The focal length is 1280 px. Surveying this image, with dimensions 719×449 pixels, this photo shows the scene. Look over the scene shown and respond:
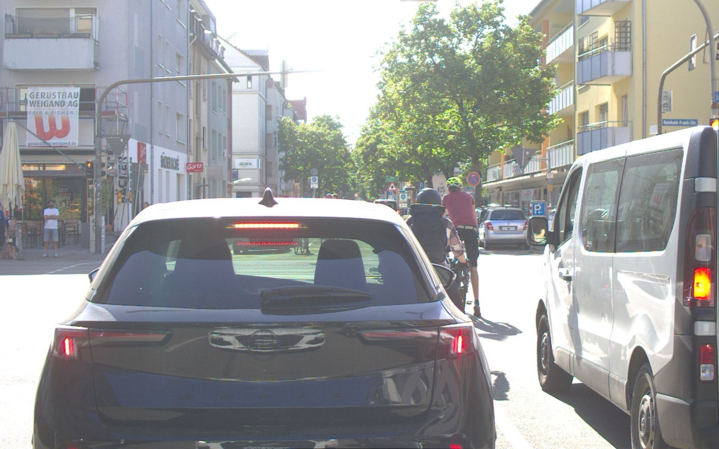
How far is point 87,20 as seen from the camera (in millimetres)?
47077

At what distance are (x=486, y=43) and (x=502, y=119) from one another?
5.10 m

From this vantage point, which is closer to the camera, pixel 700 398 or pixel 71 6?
pixel 700 398

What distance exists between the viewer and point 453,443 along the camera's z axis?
4714 millimetres

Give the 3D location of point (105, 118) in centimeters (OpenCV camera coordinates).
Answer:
(-894, -361, 4563)

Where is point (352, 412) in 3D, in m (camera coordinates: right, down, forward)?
(-0.02, 0.68, 4.54)

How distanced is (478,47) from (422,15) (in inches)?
182

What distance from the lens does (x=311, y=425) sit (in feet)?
14.7

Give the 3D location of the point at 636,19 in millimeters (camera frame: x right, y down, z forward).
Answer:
(10623, -7596, 48858)

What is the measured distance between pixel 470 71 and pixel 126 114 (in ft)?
51.0

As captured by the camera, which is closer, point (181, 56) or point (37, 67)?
point (37, 67)

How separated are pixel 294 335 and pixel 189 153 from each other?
55958mm

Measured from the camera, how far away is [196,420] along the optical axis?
445cm

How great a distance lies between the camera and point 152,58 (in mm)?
49638

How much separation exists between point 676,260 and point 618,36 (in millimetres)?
48462

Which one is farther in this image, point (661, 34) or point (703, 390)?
point (661, 34)

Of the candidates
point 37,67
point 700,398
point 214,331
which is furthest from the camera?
point 37,67

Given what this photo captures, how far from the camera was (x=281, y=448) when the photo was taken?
446 cm

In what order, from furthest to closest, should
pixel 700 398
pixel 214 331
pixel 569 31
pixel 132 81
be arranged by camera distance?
pixel 569 31, pixel 132 81, pixel 700 398, pixel 214 331

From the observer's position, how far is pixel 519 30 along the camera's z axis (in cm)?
5599

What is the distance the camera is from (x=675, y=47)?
46.8 m

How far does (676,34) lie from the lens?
4681 cm

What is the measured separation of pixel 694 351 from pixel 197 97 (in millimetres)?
57498
